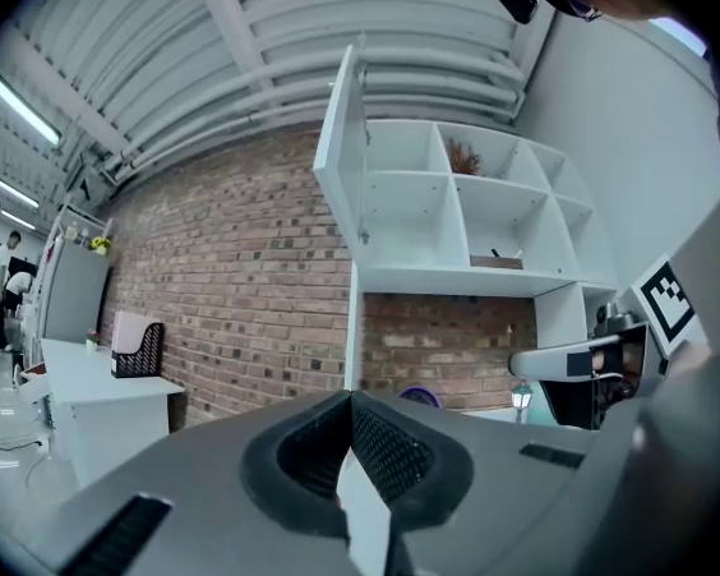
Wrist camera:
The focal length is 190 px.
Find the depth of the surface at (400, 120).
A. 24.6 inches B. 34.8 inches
A
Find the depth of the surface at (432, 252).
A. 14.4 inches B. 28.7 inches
B
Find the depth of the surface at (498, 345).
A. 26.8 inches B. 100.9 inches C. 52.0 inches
A
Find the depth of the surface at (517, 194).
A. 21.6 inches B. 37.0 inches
A
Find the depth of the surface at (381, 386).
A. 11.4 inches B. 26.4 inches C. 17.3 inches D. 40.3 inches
B
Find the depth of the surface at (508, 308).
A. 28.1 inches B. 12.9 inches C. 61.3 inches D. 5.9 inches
A
